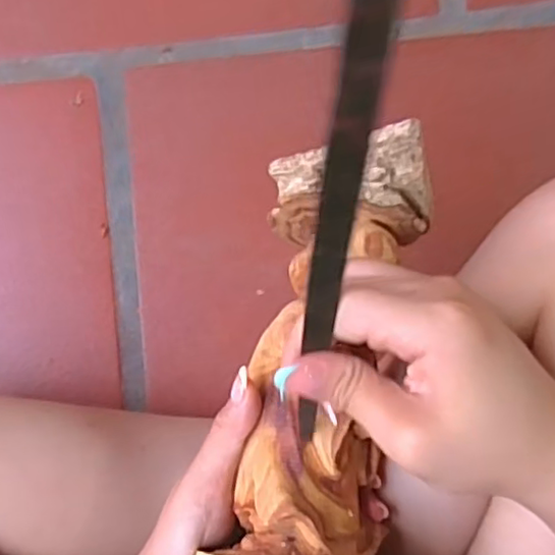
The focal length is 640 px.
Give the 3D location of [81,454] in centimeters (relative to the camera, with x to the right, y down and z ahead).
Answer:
(-11.6, 10.5, 35.8)

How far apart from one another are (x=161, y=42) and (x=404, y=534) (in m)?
0.389

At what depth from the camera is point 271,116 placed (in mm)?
482

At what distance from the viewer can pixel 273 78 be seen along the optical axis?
1.608 feet

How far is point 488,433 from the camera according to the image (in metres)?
0.229

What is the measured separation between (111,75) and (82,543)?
33.7 centimetres

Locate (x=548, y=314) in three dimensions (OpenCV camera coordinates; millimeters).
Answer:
(115, 19, 294)

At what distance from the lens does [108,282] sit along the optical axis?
1.553 ft

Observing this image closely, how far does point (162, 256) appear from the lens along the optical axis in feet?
1.547

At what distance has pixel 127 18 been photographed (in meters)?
0.508

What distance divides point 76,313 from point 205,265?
103 millimetres

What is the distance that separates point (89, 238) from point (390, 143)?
26.2 cm

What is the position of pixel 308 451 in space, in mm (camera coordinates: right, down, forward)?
(13, 79, 282)

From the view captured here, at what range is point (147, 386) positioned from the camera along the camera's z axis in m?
0.464

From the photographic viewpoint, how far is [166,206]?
18.68 inches

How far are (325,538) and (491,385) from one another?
0.097 metres

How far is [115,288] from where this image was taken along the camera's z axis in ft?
1.552
